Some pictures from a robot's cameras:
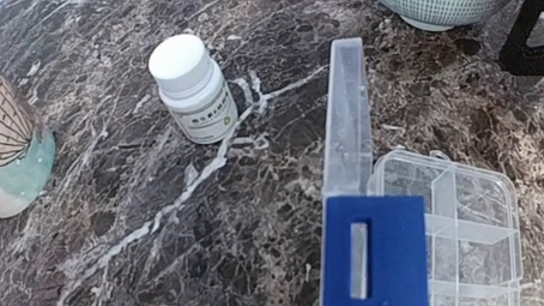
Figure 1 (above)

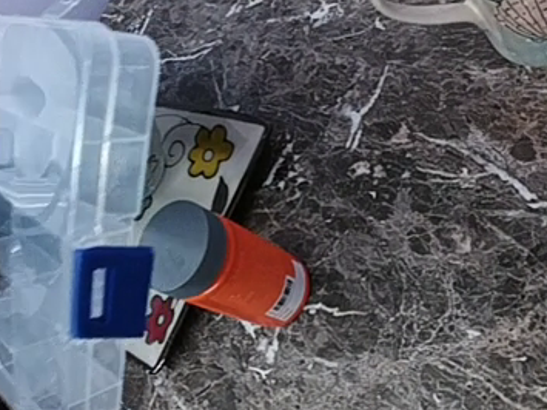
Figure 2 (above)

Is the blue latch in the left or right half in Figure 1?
Right

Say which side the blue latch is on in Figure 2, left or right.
Left

